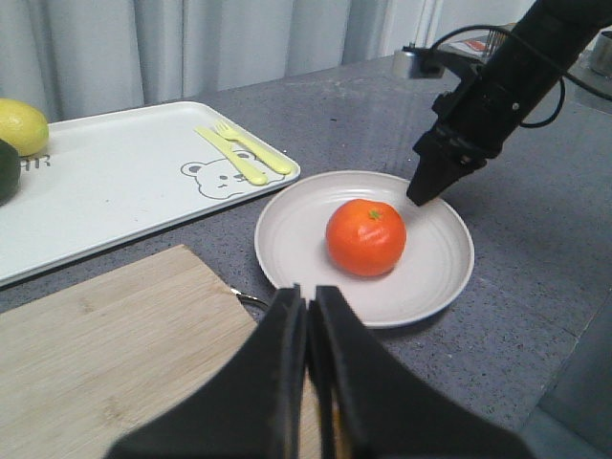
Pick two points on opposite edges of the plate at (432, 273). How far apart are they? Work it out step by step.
Real size ≈ 19.8 cm
Edges: (268, 203), (464, 286)
Size in pixels = √((464 − 268)² + (286 − 203)²) = 213 px
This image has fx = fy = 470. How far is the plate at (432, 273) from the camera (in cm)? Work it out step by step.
Depth = focal length × real size / size in pixels = 470 × 19.8 / 213 = 43.7 cm
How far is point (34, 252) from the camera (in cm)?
41.4
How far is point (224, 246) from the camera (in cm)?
45.7
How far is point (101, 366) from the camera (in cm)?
31.4
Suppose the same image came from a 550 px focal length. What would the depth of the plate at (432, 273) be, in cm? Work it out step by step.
Depth = focal length × real size / size in pixels = 550 × 19.8 / 213 = 51.1 cm
